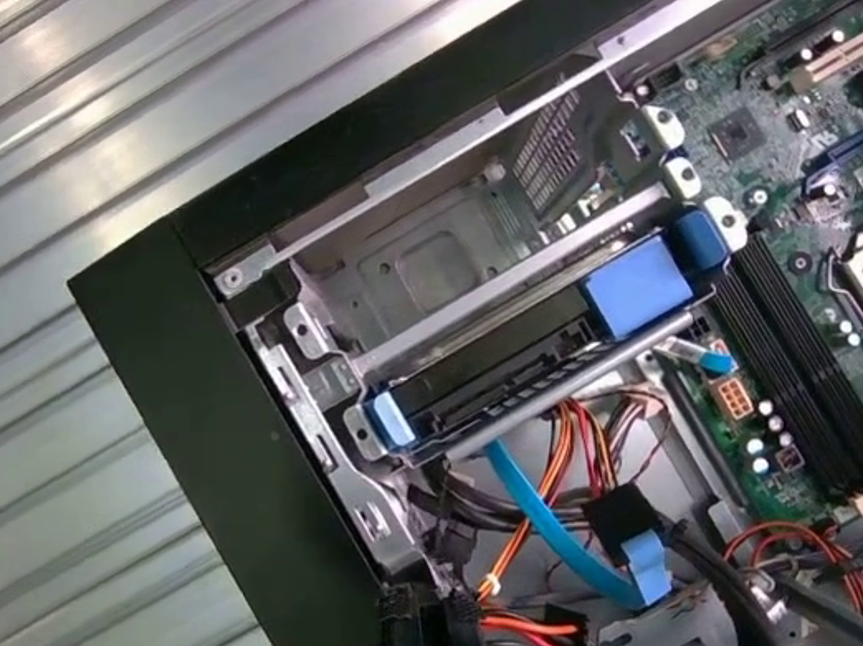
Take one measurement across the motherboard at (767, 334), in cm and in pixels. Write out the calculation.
Physical span ~ 25.9 cm
Endpoints: (767, 9), (767, 517)
Span in the image = 517 - 9 = 508 px
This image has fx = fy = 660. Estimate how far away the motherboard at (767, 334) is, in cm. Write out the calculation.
Distance = focal length * physical span / span in the image = 660 * 25.9 / 508 = 33.6 cm
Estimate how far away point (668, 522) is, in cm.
29.1
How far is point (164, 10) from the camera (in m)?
0.365
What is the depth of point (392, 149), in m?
0.181
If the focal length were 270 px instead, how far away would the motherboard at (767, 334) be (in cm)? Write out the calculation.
Distance = focal length * physical span / span in the image = 270 * 25.9 / 508 = 13.8 cm
